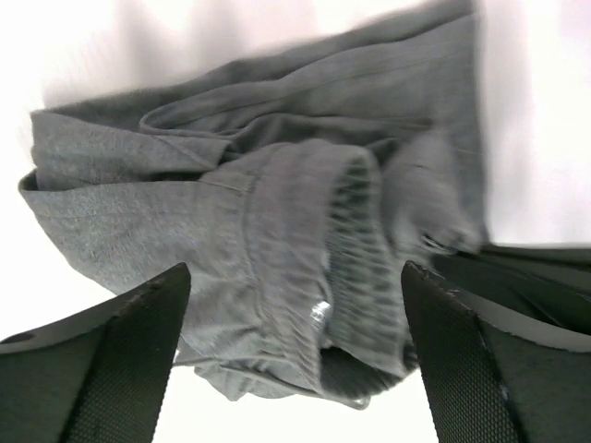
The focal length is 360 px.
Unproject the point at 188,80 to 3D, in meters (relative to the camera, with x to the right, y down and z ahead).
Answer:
(-0.062, -0.087, 0.214)

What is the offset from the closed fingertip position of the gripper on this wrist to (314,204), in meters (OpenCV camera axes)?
(0.012, -0.028, 0.022)

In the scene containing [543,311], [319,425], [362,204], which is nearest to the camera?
[543,311]

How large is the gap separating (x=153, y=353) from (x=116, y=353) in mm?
24

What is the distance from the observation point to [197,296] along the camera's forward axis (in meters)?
0.22

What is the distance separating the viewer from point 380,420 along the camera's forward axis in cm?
33.6

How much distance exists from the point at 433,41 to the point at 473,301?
17.3cm

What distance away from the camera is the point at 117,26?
0.661 ft

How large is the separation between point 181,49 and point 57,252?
16.7 cm

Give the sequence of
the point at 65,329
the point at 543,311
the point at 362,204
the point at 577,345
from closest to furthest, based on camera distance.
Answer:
1. the point at 577,345
2. the point at 65,329
3. the point at 543,311
4. the point at 362,204

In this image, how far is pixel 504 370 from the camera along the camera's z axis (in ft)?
0.24

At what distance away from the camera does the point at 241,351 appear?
0.768ft

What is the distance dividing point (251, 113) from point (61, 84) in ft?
0.37

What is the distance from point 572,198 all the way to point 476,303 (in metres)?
0.22

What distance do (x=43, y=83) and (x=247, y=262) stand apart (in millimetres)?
162

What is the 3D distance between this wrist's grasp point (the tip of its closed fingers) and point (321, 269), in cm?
3.3

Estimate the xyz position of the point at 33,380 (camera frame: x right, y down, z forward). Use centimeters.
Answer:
(-4.5, 2.7, 6.2)

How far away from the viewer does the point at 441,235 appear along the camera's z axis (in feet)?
0.58

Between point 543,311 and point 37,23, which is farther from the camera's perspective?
point 37,23

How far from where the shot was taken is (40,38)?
0.20 meters

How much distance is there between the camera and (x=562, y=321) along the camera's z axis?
14.3 centimetres

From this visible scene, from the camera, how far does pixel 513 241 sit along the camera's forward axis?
0.26 metres

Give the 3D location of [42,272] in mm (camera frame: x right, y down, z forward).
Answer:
(-182, 34, 262)

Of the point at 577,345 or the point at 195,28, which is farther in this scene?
the point at 195,28

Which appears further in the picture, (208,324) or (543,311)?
(208,324)

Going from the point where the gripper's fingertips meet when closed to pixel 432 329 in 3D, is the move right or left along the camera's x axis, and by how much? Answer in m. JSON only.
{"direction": "right", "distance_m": 0.046}

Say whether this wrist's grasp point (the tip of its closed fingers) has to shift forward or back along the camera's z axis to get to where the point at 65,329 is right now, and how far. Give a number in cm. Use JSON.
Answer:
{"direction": "back", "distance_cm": 6.9}
